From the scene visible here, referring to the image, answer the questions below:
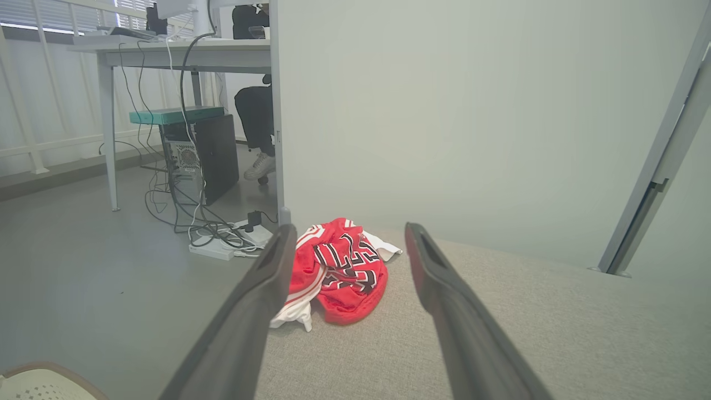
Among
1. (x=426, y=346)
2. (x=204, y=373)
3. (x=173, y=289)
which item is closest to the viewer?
(x=204, y=373)

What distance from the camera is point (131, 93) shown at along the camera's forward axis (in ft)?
7.07

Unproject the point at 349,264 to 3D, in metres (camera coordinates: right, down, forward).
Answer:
(-0.008, 0.070, 0.366)

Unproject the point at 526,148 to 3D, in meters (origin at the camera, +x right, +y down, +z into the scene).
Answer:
(0.429, -0.162, 0.675)

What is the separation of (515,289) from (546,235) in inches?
17.48

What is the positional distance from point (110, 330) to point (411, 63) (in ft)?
3.70

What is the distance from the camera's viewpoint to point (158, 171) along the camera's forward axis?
2.19m

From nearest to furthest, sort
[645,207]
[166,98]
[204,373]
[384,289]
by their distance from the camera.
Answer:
[204,373], [384,289], [645,207], [166,98]

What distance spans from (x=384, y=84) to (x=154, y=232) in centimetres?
125.6

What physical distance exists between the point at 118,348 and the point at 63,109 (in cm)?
198.9

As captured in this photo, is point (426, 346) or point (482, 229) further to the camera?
point (482, 229)

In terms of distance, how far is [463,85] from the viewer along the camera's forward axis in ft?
2.20

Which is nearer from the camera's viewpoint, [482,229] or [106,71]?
[482,229]

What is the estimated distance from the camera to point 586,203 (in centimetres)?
67.4

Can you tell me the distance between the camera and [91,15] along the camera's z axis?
183.0cm

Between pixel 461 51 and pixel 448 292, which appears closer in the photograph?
pixel 448 292

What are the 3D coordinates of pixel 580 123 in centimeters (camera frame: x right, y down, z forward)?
(52.9, -21.0, 62.0)

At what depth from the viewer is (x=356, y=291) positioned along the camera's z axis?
14.14 inches

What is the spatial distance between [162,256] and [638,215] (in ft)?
5.20

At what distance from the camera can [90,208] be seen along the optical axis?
1493 millimetres

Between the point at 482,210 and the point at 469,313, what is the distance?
771 mm

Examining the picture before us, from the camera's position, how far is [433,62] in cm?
67.2

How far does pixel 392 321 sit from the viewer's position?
337 mm
